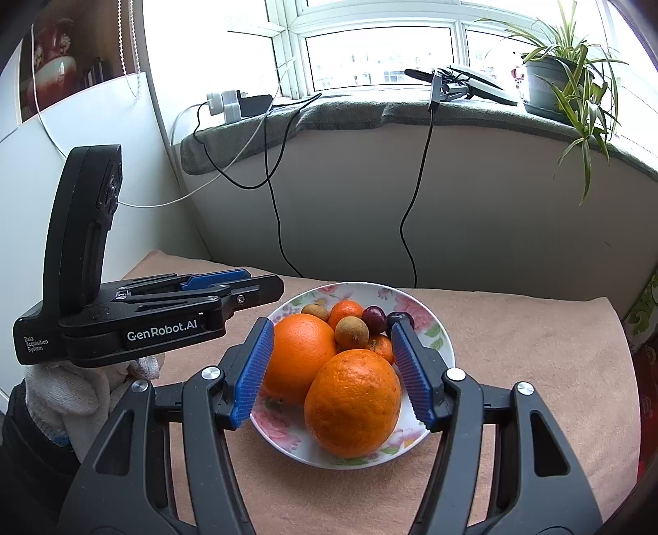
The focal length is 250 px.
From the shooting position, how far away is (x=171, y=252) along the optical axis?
1.646 ft

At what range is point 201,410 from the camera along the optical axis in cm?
5.7

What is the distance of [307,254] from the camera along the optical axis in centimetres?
48.6

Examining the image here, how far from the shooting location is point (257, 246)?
52.0cm

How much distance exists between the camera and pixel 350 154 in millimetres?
344

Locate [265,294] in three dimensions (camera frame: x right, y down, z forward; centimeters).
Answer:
(-4.4, 2.3, 16.2)

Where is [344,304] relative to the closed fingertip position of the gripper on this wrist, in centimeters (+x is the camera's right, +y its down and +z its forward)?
(1.1, 0.3, 9.4)

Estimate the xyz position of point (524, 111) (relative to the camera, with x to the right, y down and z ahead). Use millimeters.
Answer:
(308, -235, 260)

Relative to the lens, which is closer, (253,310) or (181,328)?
(181,328)

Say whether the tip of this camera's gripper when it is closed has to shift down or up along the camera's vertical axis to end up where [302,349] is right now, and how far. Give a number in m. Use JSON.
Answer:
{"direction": "down", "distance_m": 0.026}

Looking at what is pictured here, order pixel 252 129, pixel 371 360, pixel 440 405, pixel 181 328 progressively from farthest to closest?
1. pixel 252 129
2. pixel 371 360
3. pixel 181 328
4. pixel 440 405

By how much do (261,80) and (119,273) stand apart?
861mm

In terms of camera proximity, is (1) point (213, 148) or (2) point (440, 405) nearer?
(2) point (440, 405)

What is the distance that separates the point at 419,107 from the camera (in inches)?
10.80

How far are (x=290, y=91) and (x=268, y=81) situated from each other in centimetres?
12.6

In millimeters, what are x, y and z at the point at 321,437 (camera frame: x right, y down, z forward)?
(-5, 100, 118)

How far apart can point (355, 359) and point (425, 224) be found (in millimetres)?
293

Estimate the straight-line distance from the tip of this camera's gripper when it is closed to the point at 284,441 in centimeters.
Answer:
10.2

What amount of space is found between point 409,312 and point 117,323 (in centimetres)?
22.2

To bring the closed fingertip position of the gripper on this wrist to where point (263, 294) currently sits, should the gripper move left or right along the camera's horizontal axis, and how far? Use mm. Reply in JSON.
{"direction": "left", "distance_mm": 45}

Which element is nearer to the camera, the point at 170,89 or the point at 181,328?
the point at 181,328

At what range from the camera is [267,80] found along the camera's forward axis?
823mm

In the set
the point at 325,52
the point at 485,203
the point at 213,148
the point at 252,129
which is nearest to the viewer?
the point at 485,203

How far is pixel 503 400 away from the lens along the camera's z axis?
0.203ft

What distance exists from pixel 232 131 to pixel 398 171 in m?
0.288

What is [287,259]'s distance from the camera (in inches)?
20.10

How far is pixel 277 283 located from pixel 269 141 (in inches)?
11.35
